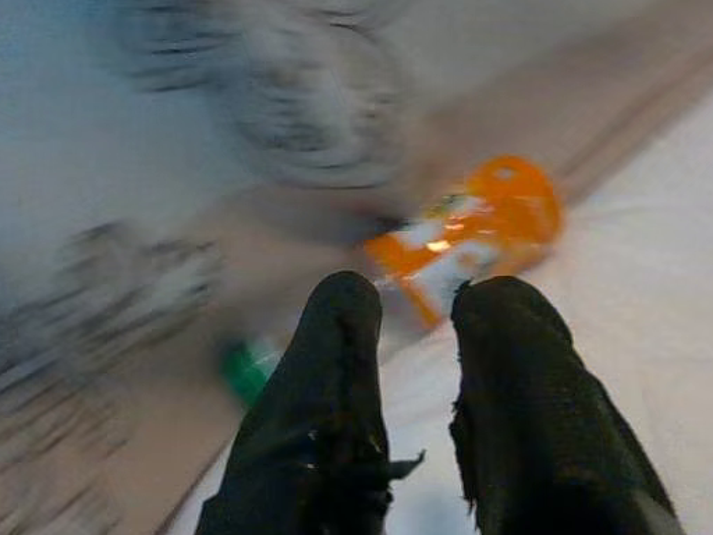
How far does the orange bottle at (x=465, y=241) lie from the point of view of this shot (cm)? 26.6
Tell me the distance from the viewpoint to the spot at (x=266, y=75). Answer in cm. 19.6
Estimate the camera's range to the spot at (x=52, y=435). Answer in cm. 20.8
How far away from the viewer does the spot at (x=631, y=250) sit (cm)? 29.0
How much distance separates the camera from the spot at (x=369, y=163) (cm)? 24.9
